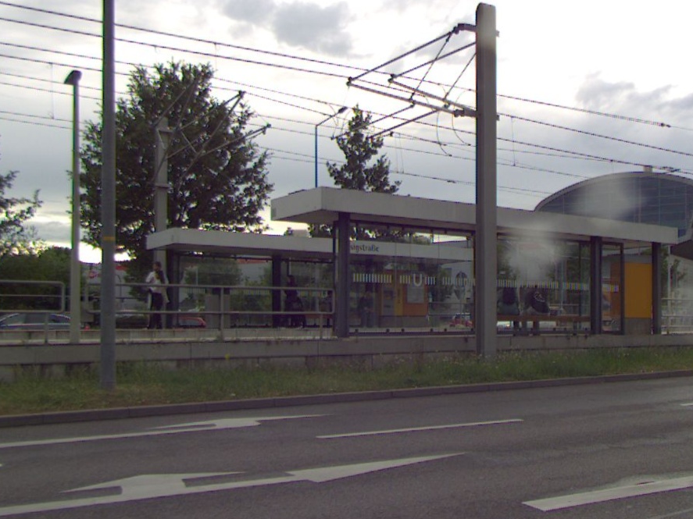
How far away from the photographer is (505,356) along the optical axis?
14.2 metres

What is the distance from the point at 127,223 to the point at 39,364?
24.6m

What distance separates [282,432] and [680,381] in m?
8.38

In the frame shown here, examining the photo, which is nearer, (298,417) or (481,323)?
(298,417)

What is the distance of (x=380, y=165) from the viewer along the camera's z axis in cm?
4299

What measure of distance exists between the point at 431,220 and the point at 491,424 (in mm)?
8031

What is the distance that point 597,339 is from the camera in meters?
17.0

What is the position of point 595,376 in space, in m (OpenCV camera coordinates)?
(4.72, 2.13, 14.22)

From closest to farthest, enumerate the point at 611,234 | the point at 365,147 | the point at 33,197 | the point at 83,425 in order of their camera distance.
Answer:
1. the point at 83,425
2. the point at 611,234
3. the point at 33,197
4. the point at 365,147

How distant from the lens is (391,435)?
823 cm

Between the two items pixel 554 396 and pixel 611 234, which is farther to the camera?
pixel 611 234

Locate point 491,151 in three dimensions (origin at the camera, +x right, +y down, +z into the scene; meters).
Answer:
(2.98, -2.11, 15.67)

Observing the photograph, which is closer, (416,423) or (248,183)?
(416,423)

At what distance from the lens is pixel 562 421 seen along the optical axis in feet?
29.5

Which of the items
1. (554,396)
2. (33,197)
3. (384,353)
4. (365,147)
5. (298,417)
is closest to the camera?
(298,417)

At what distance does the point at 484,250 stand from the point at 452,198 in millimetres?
1313

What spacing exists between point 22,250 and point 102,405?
3434cm

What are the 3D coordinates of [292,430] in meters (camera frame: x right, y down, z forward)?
(-0.58, 1.81, 8.40)

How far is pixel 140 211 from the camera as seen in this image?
3560cm

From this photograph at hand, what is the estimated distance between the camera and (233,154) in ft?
117

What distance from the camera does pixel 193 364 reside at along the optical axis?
1256cm

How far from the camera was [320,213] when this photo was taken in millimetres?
15696

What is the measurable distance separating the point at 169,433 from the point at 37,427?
151 centimetres
